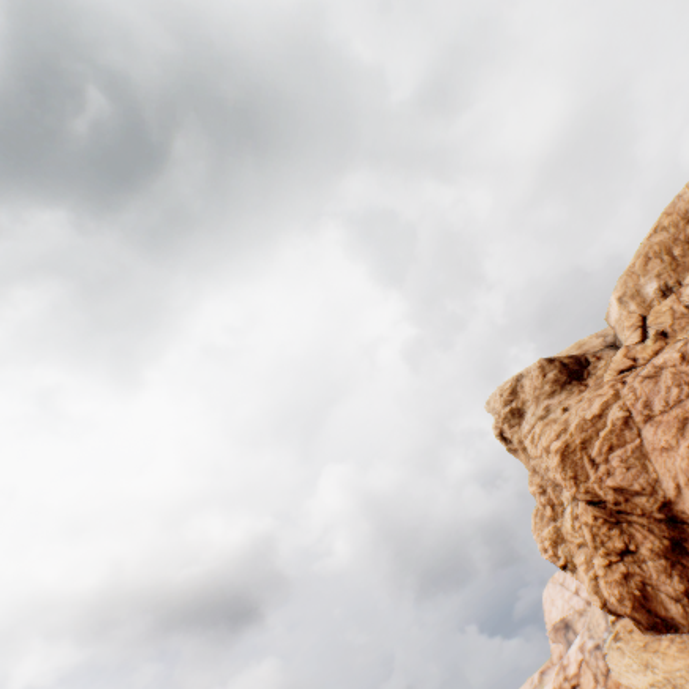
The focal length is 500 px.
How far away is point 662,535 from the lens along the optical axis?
82.1 ft

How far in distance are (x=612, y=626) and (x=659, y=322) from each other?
62.1m

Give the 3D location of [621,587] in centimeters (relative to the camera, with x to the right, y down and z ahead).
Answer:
(1543, 1297, 2696)

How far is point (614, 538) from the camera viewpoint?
2696 cm

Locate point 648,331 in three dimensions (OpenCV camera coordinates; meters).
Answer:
(21.60, -0.94, 33.54)

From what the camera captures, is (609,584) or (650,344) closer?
(609,584)

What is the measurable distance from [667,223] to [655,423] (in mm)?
16789

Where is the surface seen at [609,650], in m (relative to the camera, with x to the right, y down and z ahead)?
(41.04, 45.46, 75.55)

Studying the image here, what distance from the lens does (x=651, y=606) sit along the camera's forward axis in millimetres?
26094

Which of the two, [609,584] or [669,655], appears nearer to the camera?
[609,584]

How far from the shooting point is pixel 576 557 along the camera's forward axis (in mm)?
30881

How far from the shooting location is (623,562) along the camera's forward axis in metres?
26.8

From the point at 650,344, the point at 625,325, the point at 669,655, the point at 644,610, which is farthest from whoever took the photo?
the point at 669,655

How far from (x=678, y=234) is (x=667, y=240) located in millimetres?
781

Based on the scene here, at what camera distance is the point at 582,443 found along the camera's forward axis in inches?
1099

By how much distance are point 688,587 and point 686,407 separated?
347 inches

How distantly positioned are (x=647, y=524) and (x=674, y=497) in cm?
236

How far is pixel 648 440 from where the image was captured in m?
25.1

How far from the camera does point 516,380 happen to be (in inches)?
1698

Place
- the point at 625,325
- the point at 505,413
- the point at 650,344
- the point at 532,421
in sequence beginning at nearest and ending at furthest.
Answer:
the point at 650,344 < the point at 625,325 < the point at 532,421 < the point at 505,413

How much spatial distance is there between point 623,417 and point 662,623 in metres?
10.7

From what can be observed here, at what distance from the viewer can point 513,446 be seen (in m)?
42.0

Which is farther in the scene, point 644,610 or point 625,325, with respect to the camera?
point 625,325
